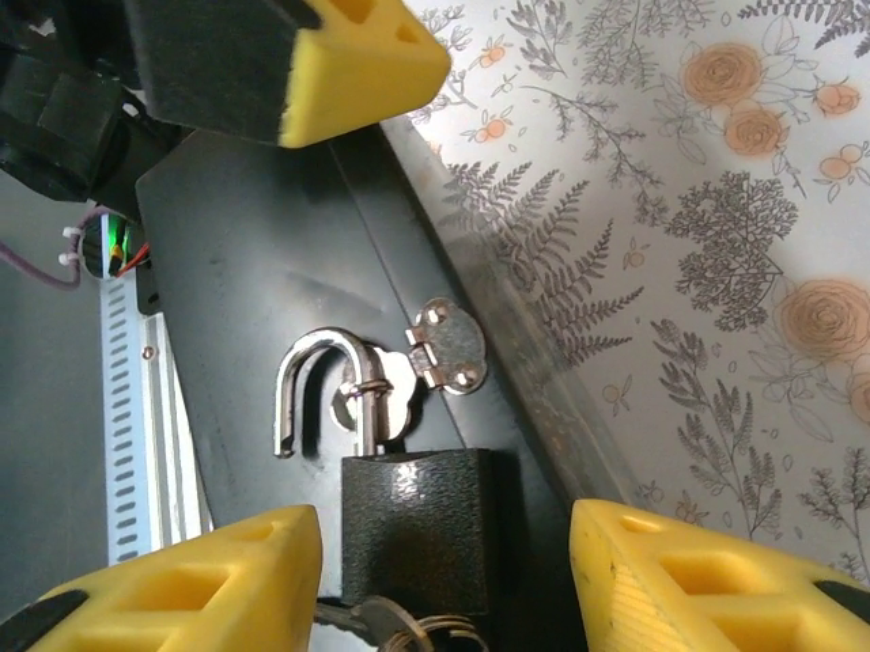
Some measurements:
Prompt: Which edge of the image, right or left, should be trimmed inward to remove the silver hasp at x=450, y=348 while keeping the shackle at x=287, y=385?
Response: Right.

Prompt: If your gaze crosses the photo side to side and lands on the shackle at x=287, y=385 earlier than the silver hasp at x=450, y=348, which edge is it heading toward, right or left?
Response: Right.

